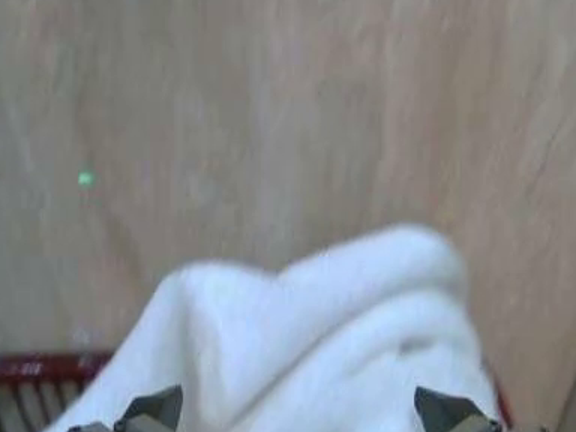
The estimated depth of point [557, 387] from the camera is 40.5 cm.
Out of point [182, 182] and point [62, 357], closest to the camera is point [182, 182].
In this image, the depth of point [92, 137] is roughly 28.7 cm.
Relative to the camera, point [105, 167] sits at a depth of 29.6 cm.
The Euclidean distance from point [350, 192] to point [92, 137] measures 16.2 cm.
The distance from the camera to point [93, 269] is 32.9 cm.
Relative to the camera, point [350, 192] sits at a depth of 31.5 cm.
